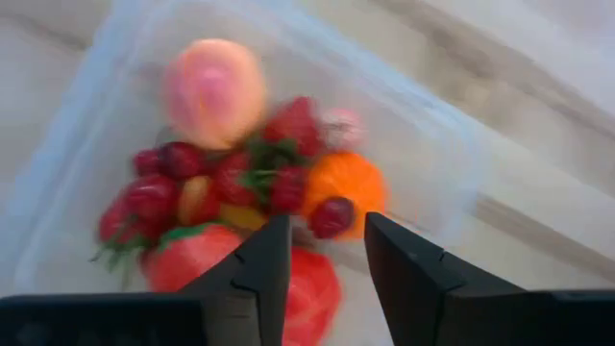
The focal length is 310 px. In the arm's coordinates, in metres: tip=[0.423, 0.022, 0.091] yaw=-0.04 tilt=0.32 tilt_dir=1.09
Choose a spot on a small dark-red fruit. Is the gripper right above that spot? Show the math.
Small dark-red fruit: at (331, 216)
Going straight down, the gripper lands at: (310, 198)
Gap right in the image ≈ 0.011 m
Gap up in the image ≈ -0.010 m
Image right, in the arm's axes = (cos(yaw), sin(yaw)) = (cos(-0.04), sin(-0.04)) = (0.999, -0.040)
Image up, in the arm's axes = (-sin(yaw), cos(yaw)) = (0.040, 0.999)
Move = gap right × image right + gap up × image up = 0.011 × (0.999, -0.040) + (-0.010) × (0.040, 0.999) = (0.011, -0.010) m
Goal = tip + move = (0.423, 0.022) + (0.011, -0.010) = (0.434, 0.012) m
Distance to move = √(0.011² + (-0.010)²) = 0.015 m
Lined up (within 0.02 m)? 0.015 < 0.02, so yes
